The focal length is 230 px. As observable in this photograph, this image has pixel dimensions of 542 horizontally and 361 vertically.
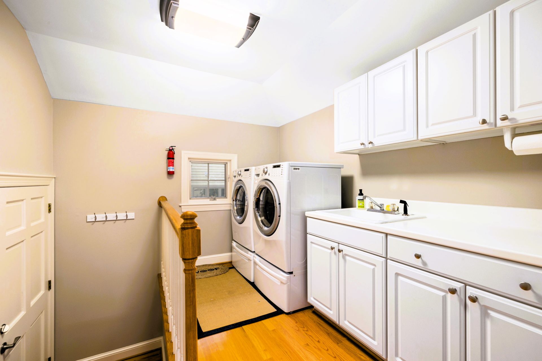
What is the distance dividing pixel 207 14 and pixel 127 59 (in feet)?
4.02

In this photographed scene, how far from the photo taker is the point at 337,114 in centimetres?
217

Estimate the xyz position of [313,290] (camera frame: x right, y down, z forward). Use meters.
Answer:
(0.37, 0.96, 2.02)

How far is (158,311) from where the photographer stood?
288cm

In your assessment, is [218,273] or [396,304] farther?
[218,273]

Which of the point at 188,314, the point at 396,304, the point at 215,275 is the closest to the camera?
the point at 188,314

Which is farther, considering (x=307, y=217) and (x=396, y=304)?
(x=307, y=217)

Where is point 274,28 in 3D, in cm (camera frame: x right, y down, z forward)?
(3, -130, 198)

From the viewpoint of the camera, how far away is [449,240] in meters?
1.09

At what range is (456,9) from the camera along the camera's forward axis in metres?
1.44

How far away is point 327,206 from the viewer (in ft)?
7.57

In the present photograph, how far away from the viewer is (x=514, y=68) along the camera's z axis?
3.63ft

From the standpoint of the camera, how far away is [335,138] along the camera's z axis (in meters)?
2.19

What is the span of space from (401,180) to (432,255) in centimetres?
97

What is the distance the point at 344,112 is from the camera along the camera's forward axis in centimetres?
208

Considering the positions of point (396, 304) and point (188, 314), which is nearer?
point (188, 314)

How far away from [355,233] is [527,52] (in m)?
1.25

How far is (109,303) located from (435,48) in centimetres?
384

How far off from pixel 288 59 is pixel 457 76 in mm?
1622

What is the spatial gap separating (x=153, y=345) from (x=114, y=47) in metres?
3.37

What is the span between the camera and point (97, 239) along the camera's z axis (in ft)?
8.64

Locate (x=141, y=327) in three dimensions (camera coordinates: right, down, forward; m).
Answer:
(-1.57, 1.79, 2.80)

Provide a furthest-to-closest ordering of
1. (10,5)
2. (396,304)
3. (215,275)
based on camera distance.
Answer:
(215,275), (10,5), (396,304)
